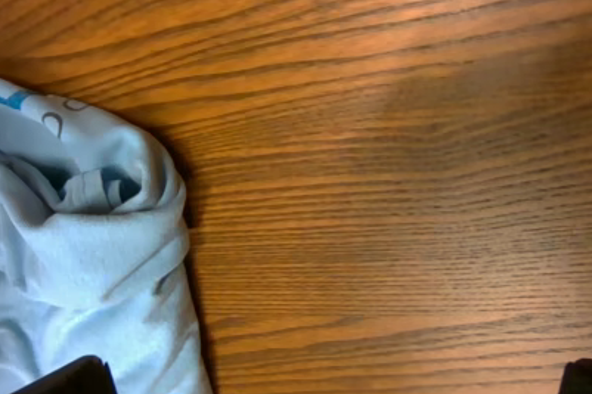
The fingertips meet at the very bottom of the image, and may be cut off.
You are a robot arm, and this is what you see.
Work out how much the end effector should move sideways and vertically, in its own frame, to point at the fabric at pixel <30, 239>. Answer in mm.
Left: 145 millimeters, down: 36 millimeters.
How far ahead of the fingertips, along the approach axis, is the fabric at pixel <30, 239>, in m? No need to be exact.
0.13 meters.
